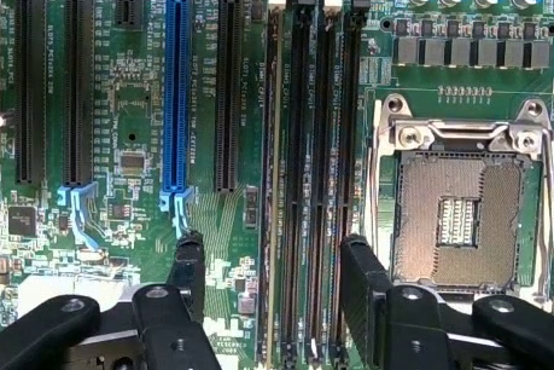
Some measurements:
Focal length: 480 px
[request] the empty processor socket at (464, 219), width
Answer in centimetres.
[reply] 4.8 cm
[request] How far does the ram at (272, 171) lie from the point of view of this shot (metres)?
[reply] 0.195 m
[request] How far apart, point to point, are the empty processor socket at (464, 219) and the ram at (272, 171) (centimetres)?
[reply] 8.1 cm
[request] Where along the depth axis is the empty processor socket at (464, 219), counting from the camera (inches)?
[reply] 7.6 in
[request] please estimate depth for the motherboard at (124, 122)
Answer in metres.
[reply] 0.198 m
